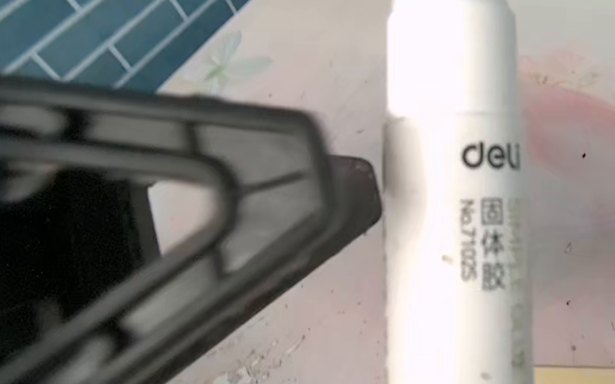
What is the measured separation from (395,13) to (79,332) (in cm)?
6.0

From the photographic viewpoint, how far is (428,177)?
7.9 centimetres

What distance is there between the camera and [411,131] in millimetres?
82

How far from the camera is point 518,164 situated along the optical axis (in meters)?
0.079

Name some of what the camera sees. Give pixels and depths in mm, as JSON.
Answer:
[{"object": "white capped glue stick", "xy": [451, 223], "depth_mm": 78}]

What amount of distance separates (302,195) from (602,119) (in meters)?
0.370

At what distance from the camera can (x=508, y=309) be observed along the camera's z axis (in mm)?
76

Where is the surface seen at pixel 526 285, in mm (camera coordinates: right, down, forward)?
(34, 14, 78)

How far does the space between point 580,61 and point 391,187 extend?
15.60 inches

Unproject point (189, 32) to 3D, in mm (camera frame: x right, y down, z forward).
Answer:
(-142, -196, 735)

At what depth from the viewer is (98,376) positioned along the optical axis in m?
0.071

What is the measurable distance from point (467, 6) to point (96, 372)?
0.221 ft

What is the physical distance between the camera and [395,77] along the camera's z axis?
8.5cm

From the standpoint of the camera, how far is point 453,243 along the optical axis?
0.077m

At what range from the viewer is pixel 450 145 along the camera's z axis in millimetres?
78
